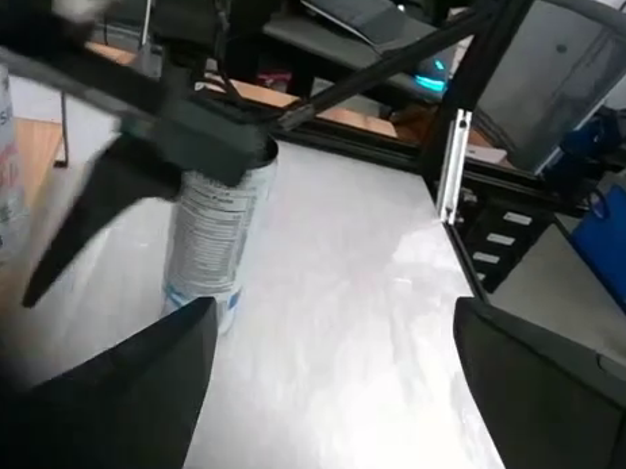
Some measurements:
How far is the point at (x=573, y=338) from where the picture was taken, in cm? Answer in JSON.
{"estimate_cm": 174.2}
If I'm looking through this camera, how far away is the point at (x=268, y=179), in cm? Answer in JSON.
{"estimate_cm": 24.3}
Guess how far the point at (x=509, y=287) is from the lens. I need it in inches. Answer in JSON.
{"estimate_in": 73.5}
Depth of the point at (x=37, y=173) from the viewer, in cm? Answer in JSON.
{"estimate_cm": 33.4}
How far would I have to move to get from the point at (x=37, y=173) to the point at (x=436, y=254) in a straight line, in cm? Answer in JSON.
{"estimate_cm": 39.7}
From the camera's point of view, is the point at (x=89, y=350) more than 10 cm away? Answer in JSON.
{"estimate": true}
